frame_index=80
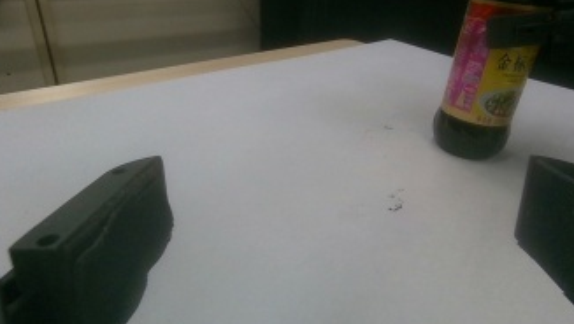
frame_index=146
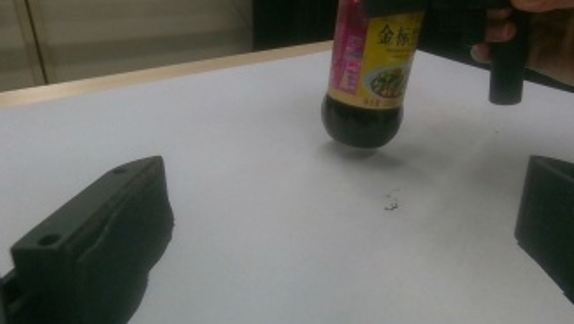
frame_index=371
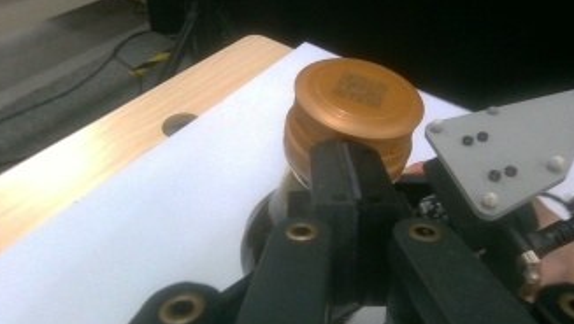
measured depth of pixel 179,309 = 5.9 cm
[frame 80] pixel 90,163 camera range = 28.9 cm
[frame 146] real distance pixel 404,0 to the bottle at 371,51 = 4.1 cm
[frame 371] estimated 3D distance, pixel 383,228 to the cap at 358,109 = 3.7 cm
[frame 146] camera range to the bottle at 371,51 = 25.8 cm
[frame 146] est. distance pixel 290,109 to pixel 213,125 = 8.7 cm
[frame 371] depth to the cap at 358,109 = 10.3 cm
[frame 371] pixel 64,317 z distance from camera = 29.0 cm
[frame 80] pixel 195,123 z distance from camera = 35.7 cm
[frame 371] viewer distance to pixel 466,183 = 14.7 cm
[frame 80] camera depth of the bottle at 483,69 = 29.0 cm
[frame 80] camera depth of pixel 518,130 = 39.0 cm
